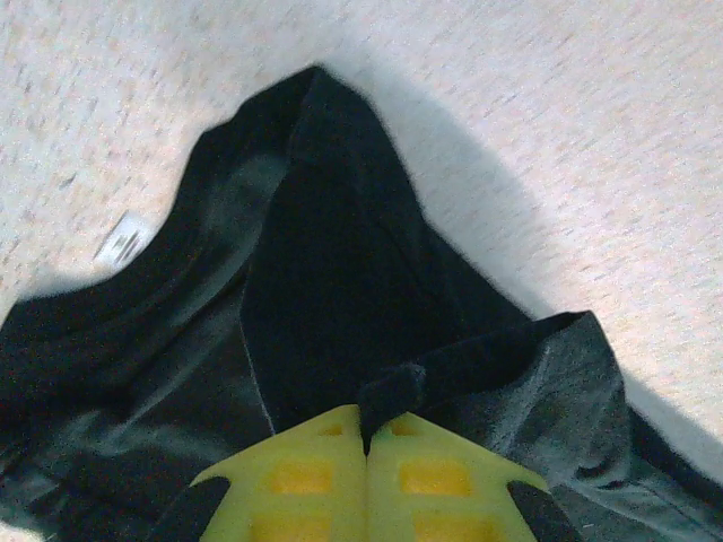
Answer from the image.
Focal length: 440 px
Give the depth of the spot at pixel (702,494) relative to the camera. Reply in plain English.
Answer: I'd say 29.7 centimetres.
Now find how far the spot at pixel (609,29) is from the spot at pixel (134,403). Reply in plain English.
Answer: Just about 38.1 centimetres.
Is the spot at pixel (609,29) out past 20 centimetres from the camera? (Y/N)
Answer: Y
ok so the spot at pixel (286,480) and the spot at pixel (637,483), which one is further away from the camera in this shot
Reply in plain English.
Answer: The spot at pixel (637,483) is further away.
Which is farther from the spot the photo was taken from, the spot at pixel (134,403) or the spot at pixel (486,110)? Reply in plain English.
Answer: Farther: the spot at pixel (486,110)
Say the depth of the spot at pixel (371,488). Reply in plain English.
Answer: 6.5 centimetres from the camera.
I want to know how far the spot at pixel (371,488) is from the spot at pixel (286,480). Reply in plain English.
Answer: Somewhere around 1.5 centimetres.
